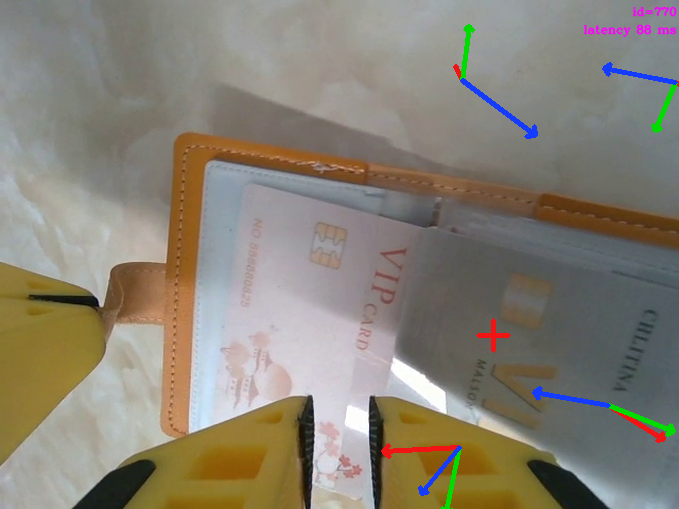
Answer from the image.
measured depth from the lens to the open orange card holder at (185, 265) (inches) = 5.1
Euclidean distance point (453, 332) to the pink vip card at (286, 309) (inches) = 1.9
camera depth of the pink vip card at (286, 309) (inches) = 4.7
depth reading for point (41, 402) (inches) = 3.9
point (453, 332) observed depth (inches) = 3.8
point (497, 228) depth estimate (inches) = 3.6
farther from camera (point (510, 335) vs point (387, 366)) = point (387, 366)
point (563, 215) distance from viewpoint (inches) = 3.7
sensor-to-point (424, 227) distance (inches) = 4.0
